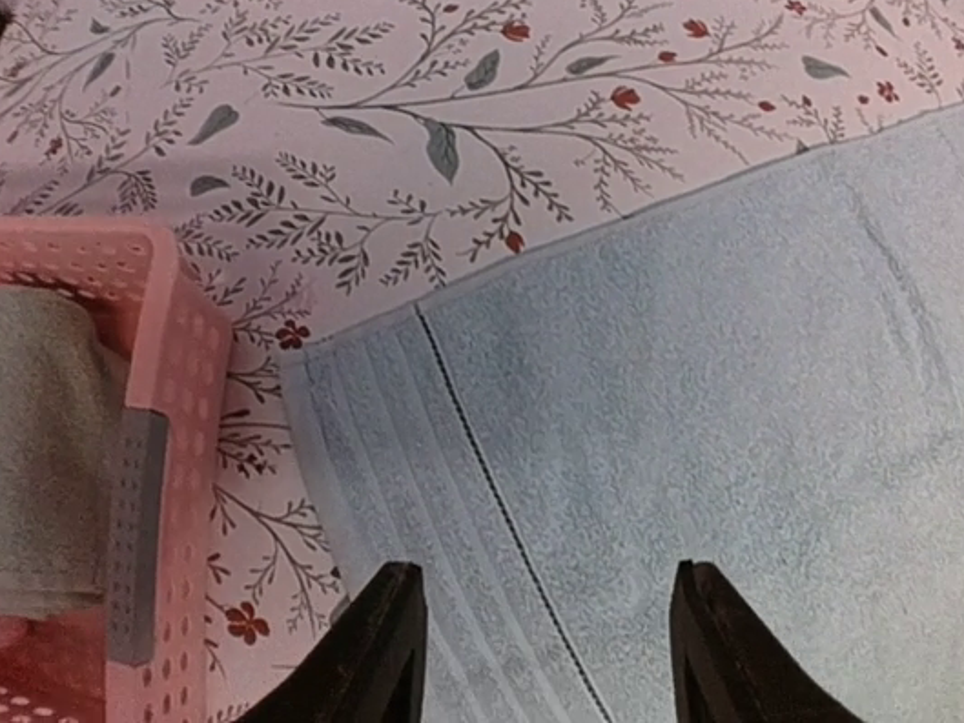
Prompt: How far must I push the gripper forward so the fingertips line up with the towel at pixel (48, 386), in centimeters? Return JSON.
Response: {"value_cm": 9.2}

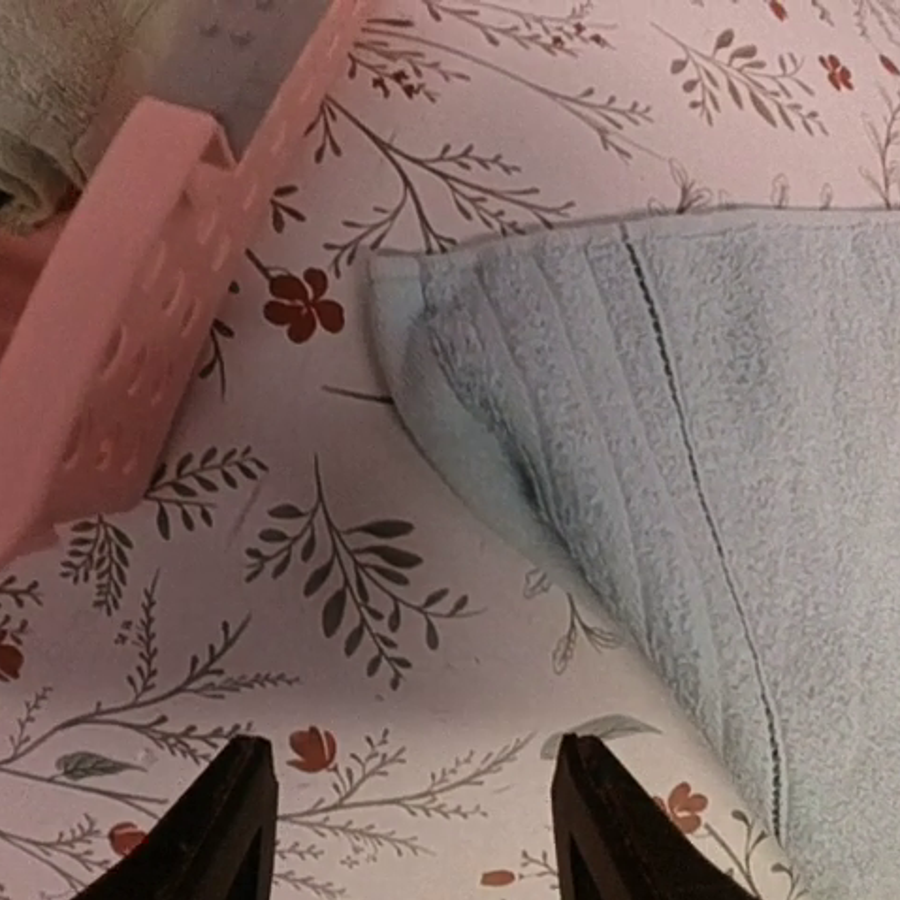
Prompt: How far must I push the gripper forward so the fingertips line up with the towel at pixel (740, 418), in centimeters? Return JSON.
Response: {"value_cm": 7.9}

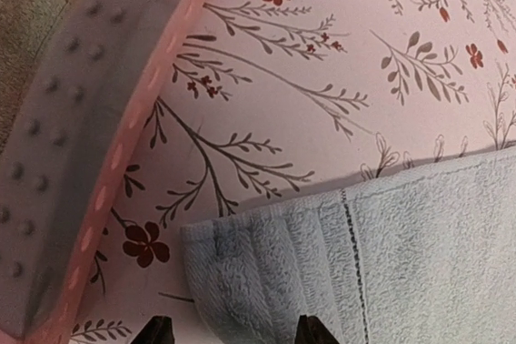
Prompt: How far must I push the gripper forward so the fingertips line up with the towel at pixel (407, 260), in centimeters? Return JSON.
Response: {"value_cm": 3.1}

